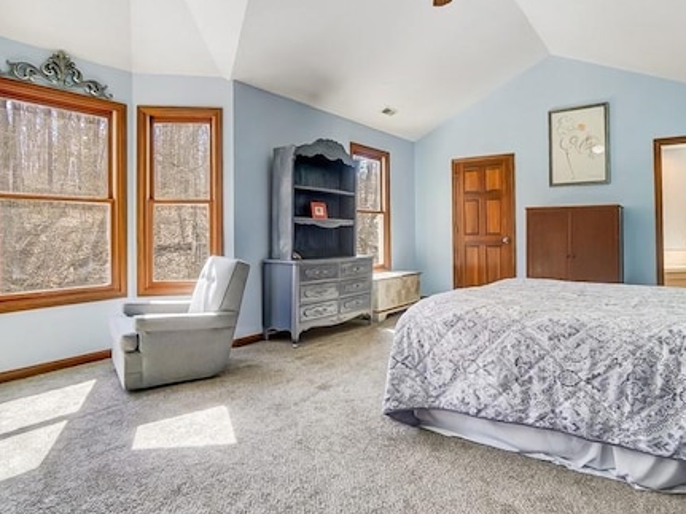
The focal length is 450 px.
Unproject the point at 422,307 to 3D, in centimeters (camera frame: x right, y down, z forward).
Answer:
(45, 28, 256)

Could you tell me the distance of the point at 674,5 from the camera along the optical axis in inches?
136

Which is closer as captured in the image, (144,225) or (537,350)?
(537,350)

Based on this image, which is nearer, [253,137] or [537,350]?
[537,350]

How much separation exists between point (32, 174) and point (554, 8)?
4908 mm

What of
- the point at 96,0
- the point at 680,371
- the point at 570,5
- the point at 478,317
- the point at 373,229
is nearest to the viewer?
the point at 680,371

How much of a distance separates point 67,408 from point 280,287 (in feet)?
6.86

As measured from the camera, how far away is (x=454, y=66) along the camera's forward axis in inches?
205

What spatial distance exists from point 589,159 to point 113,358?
5594mm

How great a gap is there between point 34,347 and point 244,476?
255 centimetres

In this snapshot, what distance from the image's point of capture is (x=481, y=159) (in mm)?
6327

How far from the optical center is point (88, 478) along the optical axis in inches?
82.1

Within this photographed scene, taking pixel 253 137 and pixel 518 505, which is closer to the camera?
pixel 518 505

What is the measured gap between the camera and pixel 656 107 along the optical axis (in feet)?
16.8

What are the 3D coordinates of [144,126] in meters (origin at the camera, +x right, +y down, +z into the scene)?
(-1.86, -1.23, 4.20)

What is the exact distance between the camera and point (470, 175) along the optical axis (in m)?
6.47

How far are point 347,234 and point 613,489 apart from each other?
12.6 feet

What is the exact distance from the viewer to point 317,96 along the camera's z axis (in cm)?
502

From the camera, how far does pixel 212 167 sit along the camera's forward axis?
4.36 metres

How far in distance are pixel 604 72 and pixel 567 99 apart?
48 centimetres

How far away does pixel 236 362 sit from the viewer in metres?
3.94

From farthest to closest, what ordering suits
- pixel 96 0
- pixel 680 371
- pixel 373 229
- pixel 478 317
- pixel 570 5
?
pixel 373 229, pixel 570 5, pixel 96 0, pixel 478 317, pixel 680 371

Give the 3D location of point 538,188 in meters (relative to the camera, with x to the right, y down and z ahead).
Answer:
(2.56, -0.91, 5.90)
